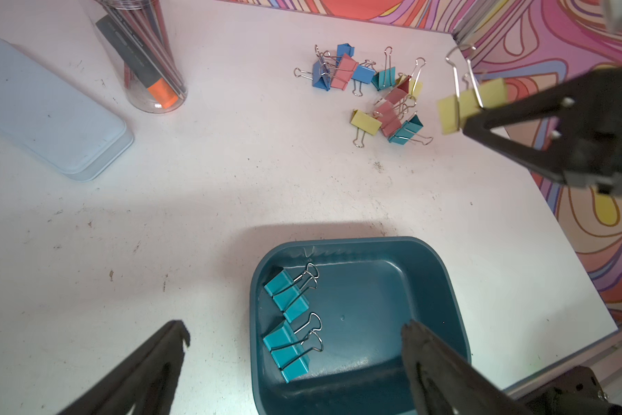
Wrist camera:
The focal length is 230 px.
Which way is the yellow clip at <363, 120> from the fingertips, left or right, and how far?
Right 0.129 m.
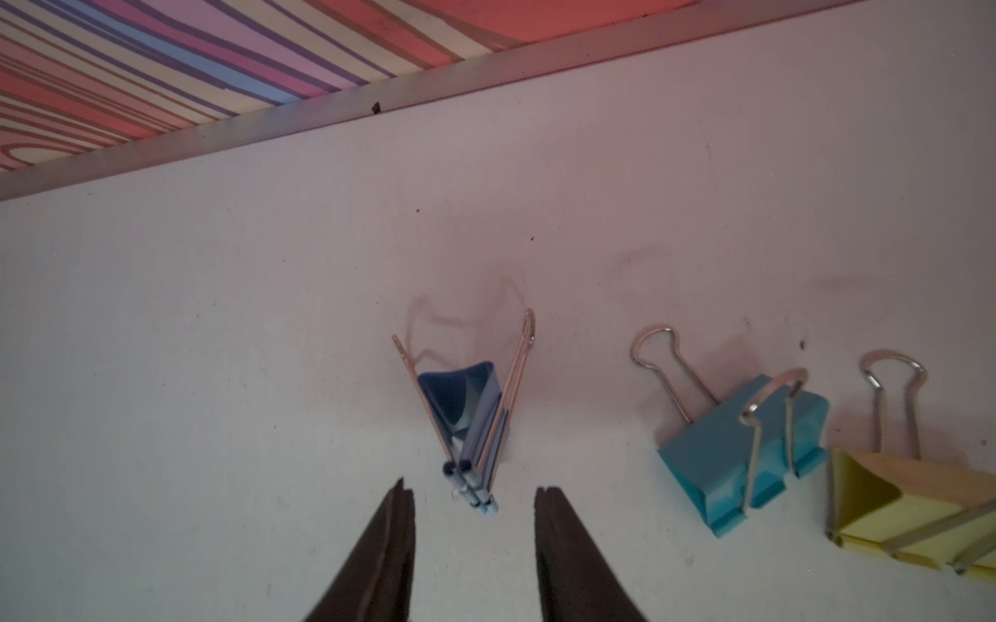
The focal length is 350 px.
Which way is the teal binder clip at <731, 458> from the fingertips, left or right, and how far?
Right 0.088 m.
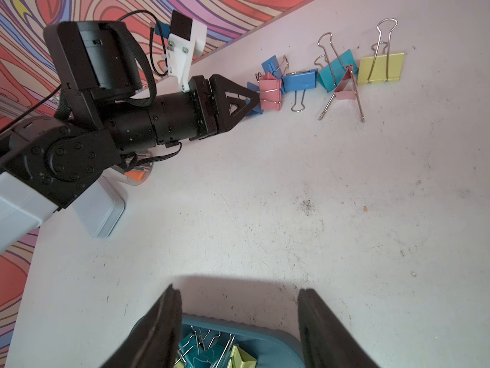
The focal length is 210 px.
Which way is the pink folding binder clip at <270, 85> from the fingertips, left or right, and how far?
Right 0.039 m.
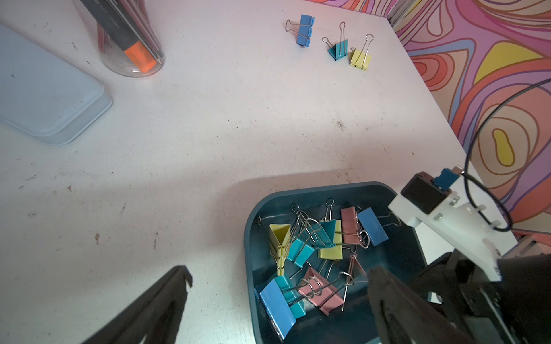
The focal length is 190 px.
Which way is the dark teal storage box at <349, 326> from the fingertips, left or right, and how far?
Right 0.087 m.
